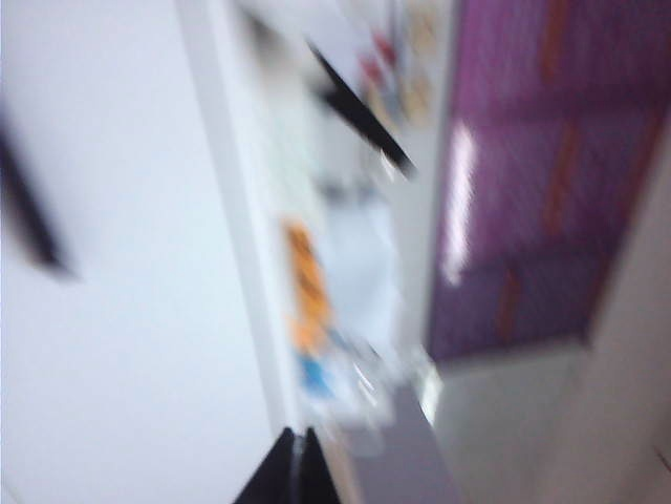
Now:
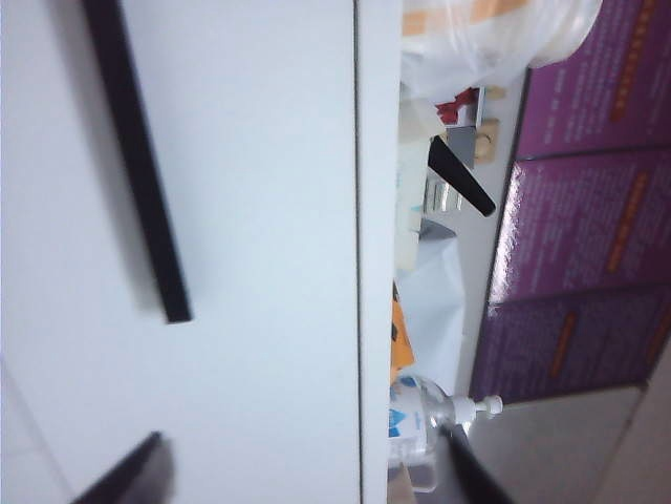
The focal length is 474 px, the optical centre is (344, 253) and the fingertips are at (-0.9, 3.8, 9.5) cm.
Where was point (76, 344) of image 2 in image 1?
out of view
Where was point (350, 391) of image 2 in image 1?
[251, 344]
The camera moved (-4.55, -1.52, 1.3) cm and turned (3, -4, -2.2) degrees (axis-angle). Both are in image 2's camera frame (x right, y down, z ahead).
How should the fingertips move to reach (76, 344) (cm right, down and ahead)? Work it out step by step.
Match in image 1: out of view, so can't triangulate
Depth by eye ~ 25.4 cm
Right of the camera ~ -14.2 cm
Down from the camera ~ 4.9 cm
Offset = (right, down, depth) - fingertips = (-14.2, 4.9, 25.4) - (-0.9, 3.8, 9.5) = (-13.3, 1.1, 15.9) cm
Between the fingers? no
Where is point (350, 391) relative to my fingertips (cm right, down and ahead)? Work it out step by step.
Match in image 1: (251, 344)
Lens distortion: small
With the camera's turn undone = (251, 344) rotated by (-3, 4, 2.2) degrees = (280, 366)
Shift in x = 280 - 350 = -70 px
Pixels from centre = 280 - 344 = -64 px
Depth = (focal length * move right - pixels from centre * move ahead) / shift = (474 * (-4.55) - (-64) * 1.3) / (-70) = (-2156.7 - (-83.2)) / (-70) = -2073.5 / (-70) = 29.6 cm
Right of the camera = (x - centre x) * depth / focal length = (350 - 344) * 29.6 / 474 = 0.4 cm
Down from the camera = (y - centre y) * depth / focal length = (391 - 253) * 29.6 / 474 = 8.6 cm
Offset = (right, down, depth) - fingertips = (0.4, 8.6, 29.6) - (-0.9, 3.8, 9.5) = (1.3, 4.8, 20.1) cm
Between the fingers? no
